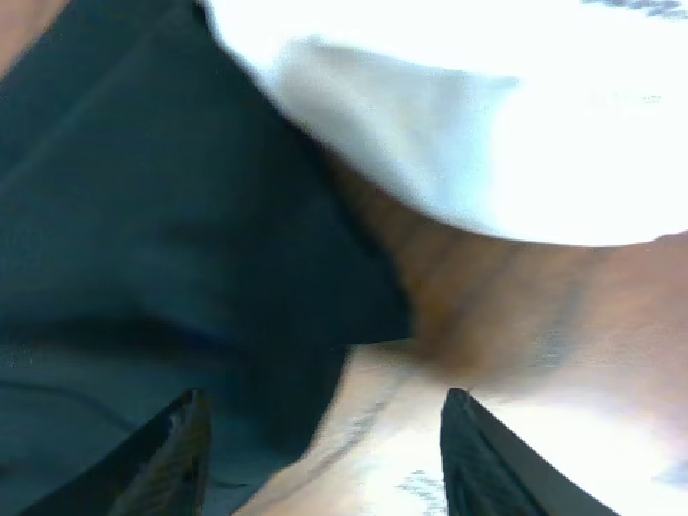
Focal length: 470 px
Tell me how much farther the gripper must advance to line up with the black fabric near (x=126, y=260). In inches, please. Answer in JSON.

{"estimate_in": 2.4}

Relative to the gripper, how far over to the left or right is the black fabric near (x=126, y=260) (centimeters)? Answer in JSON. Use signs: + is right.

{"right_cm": -6.3}

